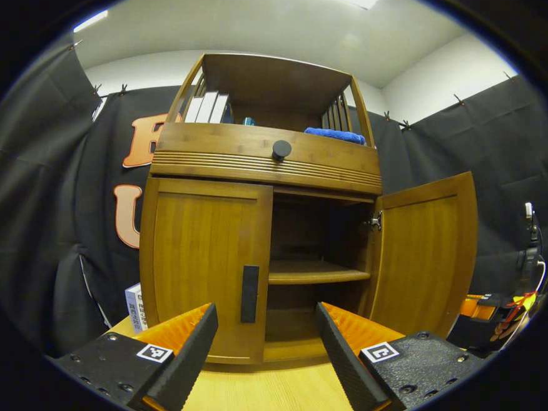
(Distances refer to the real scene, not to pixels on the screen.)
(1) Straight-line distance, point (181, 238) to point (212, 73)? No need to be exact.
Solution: 681 millimetres
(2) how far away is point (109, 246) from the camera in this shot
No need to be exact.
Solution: 680 millimetres
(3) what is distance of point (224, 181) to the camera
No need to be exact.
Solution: 399 millimetres
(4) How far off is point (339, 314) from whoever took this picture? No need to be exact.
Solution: 120 millimetres
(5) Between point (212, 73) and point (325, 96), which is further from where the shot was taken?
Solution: Point (325, 96)
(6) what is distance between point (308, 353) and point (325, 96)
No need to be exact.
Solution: 1032 millimetres
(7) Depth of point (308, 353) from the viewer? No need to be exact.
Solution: 406 millimetres
